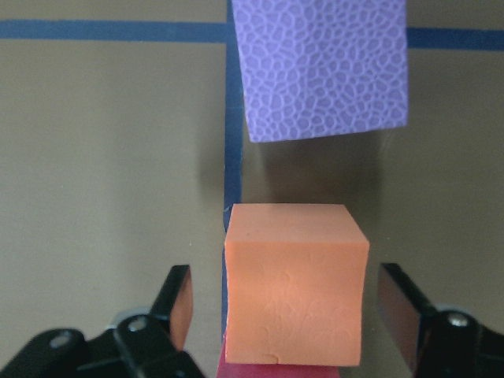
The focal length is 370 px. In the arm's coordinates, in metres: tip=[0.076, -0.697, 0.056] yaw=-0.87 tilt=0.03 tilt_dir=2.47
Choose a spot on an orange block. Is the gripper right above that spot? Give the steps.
Orange block: pixel (296, 256)
Going straight down, the gripper lands at: (285, 277)
Error right in the picture ≈ 0.005 m
Error up in the picture ≈ 0.013 m
Picture right, in the arm's axes = (cos(yaw), sin(yaw)) = (cos(-0.87), sin(-0.87)) = (0.645, -0.764)
Picture up, in the arm's axes = (-sin(yaw), cos(yaw)) = (0.764, 0.645)
Move = error right · picture right + error up · picture up = 0.005 · (0.645, -0.764) + 0.013 · (0.764, 0.645) = (0.013, 0.005) m
Goal = tip + move = (0.076, -0.697) + (0.013, 0.005) = (0.089, -0.692) m
Distance to move = √(0.013² + 0.005²) = 0.014 m
Lined up (within 0.02 m)? 0.014 < 0.02, so yes
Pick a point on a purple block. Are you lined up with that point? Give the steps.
Purple block: pixel (323, 62)
Going straight down, the gripper lands at: (285, 277)
Error right in the picture ≈ 0.014 m
Error up in the picture ≈ 0.086 m
Picture right, in the arm's axes = (cos(yaw), sin(yaw)) = (cos(-0.87), sin(-0.87)) = (0.645, -0.764)
Picture up, in the arm's axes = (-sin(yaw), cos(yaw)) = (0.764, 0.645)
Move = error right · picture right + error up · picture up = 0.014 · (0.645, -0.764) + 0.086 · (0.764, 0.645) = (0.075, 0.045) m
Goal = tip + move = (0.076, -0.697) + (0.075, 0.045) = (0.151, -0.652) m
Distance to move = √(0.075² + 0.045²) = 0.087 m
Lined up (within 0.02 m)? 0.087 ≥ 0.02, so no
